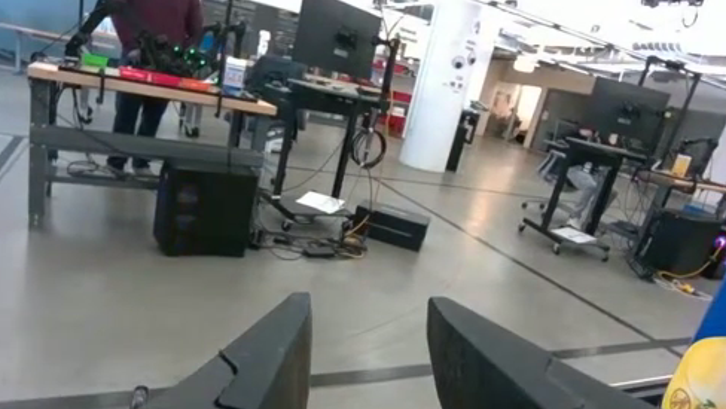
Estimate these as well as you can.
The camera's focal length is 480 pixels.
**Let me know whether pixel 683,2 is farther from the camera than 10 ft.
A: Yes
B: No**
A

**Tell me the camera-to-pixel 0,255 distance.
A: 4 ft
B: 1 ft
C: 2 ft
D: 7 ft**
D

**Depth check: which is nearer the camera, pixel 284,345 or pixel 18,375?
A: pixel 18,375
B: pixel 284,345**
B

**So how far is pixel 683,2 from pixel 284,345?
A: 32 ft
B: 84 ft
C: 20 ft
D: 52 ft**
C

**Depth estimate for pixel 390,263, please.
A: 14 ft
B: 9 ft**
B

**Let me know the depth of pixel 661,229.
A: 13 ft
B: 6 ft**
A

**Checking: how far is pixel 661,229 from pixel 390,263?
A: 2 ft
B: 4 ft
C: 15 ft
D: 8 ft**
D

